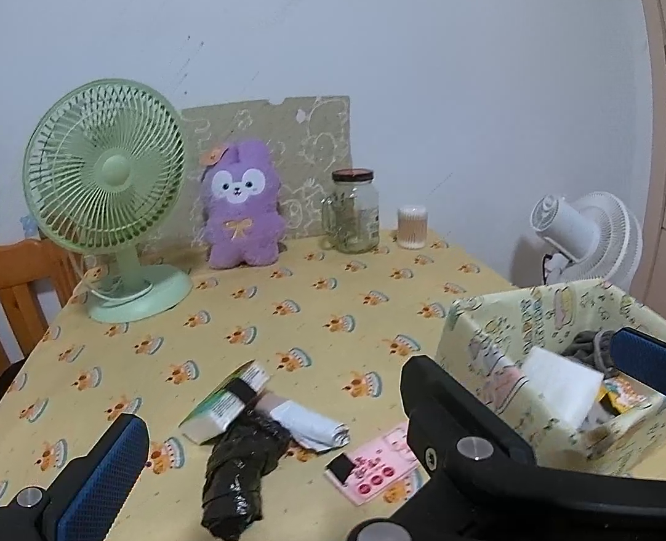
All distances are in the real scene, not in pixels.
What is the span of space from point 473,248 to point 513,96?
398 mm

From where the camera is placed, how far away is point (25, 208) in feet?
1.90

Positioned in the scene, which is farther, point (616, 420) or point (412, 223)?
point (412, 223)

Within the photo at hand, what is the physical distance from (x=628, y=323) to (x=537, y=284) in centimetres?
77.6

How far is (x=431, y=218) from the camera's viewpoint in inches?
32.76

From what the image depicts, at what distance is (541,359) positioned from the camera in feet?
0.89

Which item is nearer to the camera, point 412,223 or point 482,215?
point 412,223

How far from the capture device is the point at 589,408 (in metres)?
0.22

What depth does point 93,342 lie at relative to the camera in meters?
0.43

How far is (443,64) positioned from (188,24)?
516 mm

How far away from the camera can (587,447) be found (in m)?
0.14

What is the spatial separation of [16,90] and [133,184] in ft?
1.53

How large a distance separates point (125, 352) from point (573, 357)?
49.5 cm

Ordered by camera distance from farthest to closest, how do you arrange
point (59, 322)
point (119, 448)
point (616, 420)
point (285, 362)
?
point (59, 322) → point (285, 362) → point (616, 420) → point (119, 448)

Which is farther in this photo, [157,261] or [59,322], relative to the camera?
[157,261]

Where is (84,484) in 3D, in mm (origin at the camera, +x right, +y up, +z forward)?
(-60, -51, 66)

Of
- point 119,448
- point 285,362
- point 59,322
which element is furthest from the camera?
point 59,322

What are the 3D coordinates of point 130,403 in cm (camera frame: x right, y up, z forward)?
(-20.2, -13.0, 32.3)

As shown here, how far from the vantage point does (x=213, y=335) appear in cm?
44.1

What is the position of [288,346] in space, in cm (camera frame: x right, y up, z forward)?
(-4.9, -8.5, 41.4)

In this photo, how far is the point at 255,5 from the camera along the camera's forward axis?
0.58 metres

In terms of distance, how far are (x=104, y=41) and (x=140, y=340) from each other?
0.56 metres

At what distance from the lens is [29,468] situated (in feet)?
0.74
